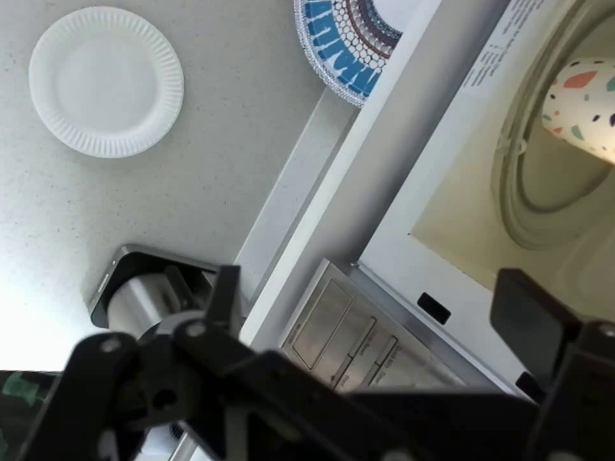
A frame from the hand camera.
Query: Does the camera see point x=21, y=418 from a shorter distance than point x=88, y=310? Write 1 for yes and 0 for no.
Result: 0
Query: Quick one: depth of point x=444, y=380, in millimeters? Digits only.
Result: 300
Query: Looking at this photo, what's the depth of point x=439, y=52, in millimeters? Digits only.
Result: 366
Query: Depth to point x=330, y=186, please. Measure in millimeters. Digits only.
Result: 381
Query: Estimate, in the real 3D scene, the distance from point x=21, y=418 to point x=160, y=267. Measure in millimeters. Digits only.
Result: 673
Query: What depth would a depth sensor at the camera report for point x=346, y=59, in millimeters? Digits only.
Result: 801
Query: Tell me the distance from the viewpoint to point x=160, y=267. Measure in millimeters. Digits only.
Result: 907
